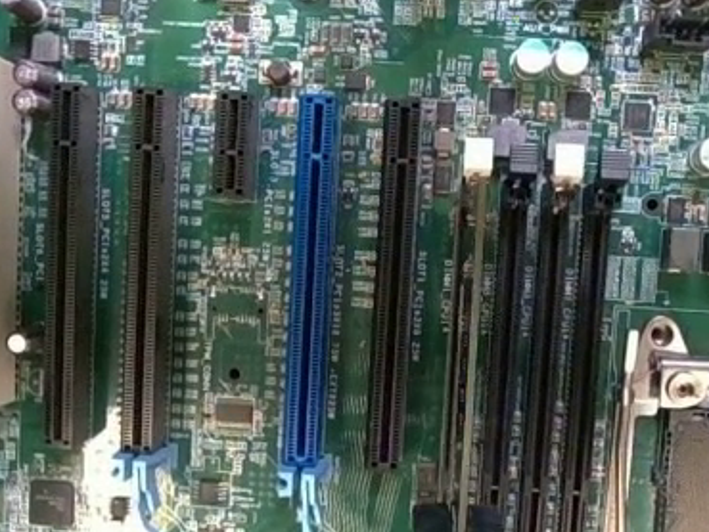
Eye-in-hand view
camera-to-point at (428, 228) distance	188 mm.
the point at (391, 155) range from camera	180 mm.
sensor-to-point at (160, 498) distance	184 mm.
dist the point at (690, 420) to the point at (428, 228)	81 mm.
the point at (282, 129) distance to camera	191 mm.
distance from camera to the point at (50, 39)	193 mm.
